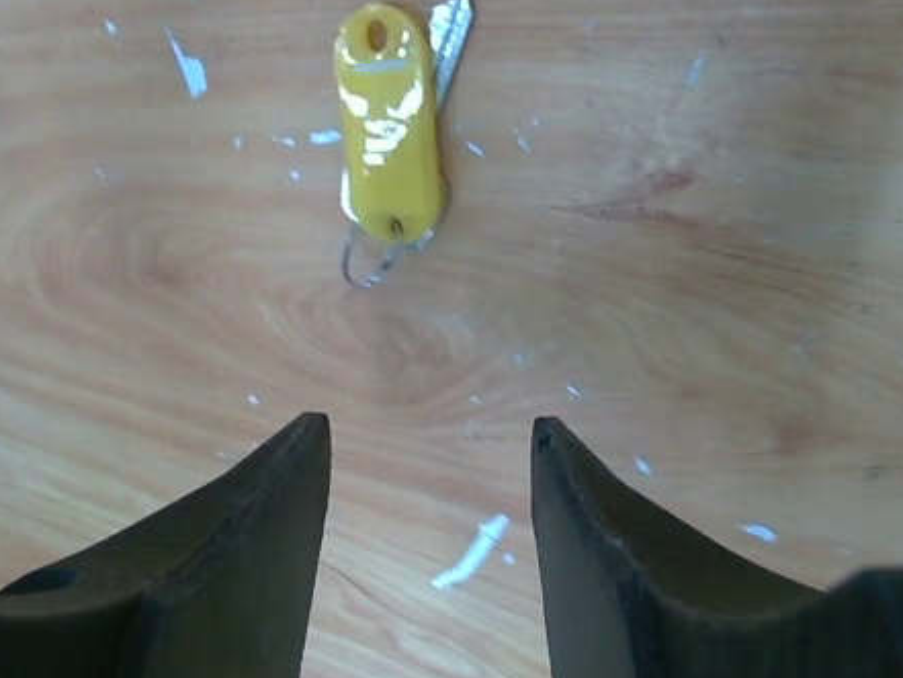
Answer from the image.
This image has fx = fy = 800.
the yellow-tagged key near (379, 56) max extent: 1.9 inches
